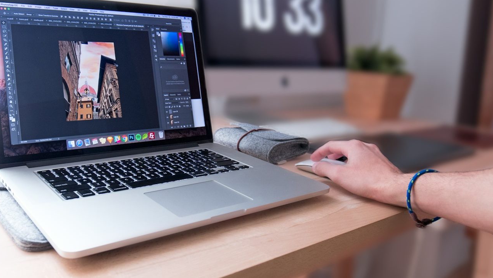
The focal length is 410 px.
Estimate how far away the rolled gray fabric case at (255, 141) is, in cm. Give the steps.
Edge pixels: (215, 131), (303, 154)
Real size ≈ 16.8 cm
Apparent size = √((303 - 215)² + (154 - 131)²) = 91 px
Depth = focal length · real size / apparent size = 410 · 16.8 / 91 = 75.7 cm
